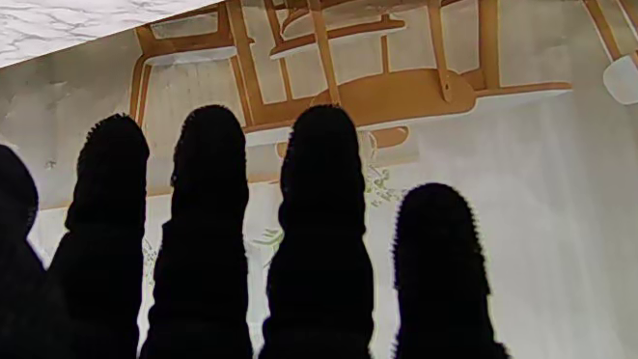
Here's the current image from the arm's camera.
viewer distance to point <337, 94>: 64.4 centimetres
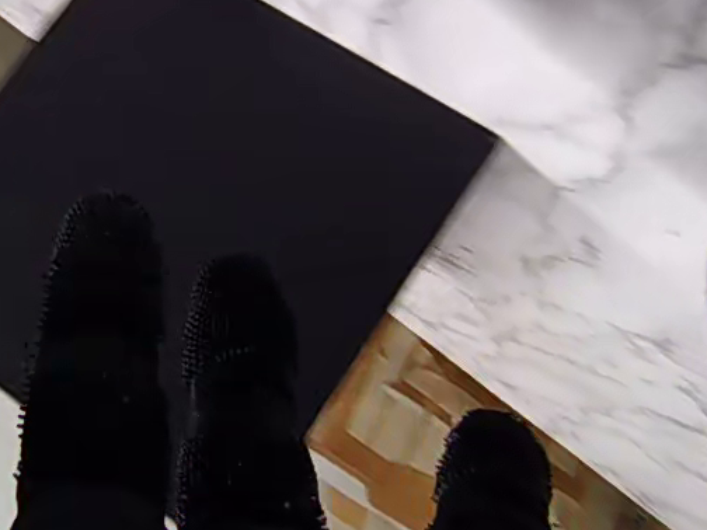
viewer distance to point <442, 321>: 51.1 centimetres
